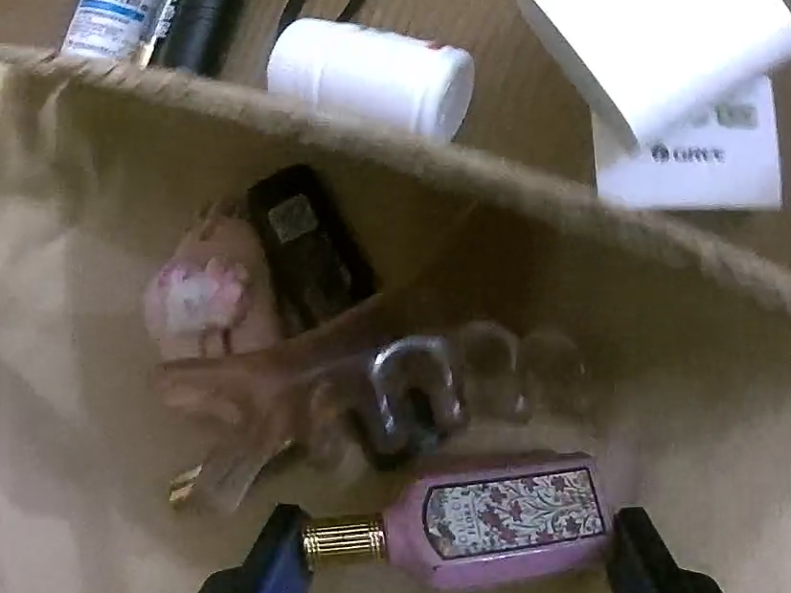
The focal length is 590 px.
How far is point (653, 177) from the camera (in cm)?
12.2
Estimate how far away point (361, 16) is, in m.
0.146
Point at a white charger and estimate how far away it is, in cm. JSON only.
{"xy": [656, 13], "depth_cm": 8.9}
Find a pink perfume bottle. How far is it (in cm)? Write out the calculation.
Location: (480, 524)
Opposite edges: (451, 468), (461, 589)
Apparent size = √((461 − 451)² + (589 − 468)²) = 121 px
Actual size ≈ 2.4 cm
Distance from the camera = focal length × actual size ÷ apparent size = 590 × 2.4 ÷ 121 = 11.7 cm
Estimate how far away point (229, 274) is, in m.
0.136
